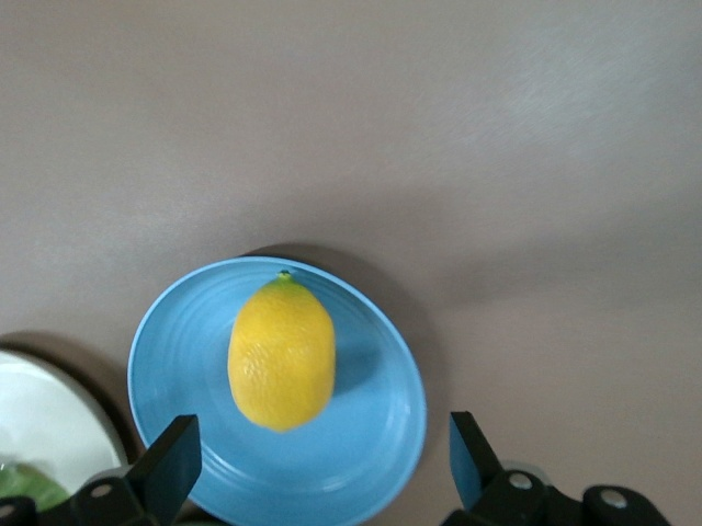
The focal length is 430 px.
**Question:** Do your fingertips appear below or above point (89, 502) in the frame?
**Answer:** Above.

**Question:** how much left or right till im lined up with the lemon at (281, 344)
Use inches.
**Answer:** Left 1 in.

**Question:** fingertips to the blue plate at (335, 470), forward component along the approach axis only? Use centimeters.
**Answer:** 13 cm.

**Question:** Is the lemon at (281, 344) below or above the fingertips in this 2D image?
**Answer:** Above.

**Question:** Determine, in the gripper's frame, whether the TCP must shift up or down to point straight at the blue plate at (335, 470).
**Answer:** Down.

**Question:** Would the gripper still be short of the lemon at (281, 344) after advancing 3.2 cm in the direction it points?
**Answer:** Yes.

